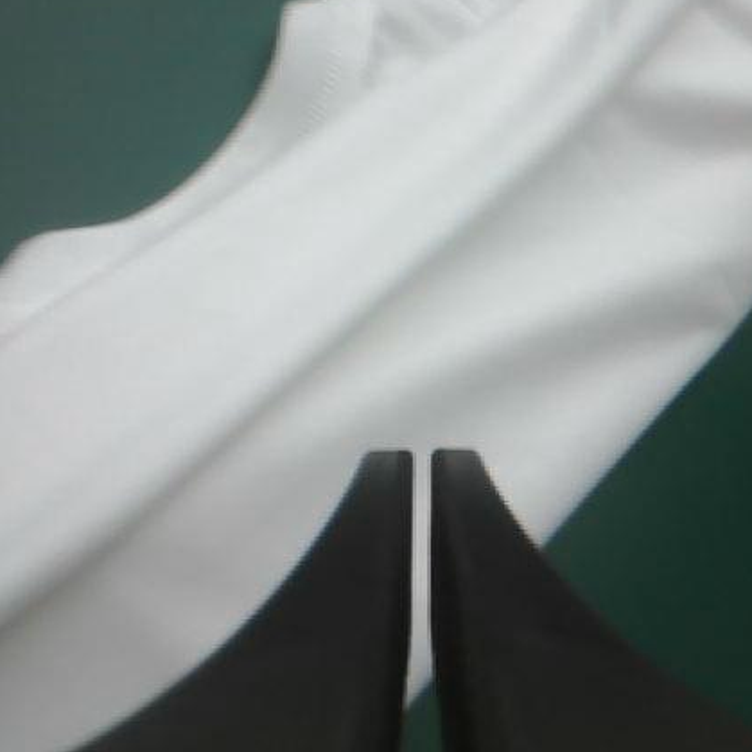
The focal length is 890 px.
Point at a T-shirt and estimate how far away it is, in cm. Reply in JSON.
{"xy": [392, 252], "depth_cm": 25.9}
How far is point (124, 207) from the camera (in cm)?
24.8
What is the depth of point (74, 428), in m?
0.23
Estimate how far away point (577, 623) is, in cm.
7.6
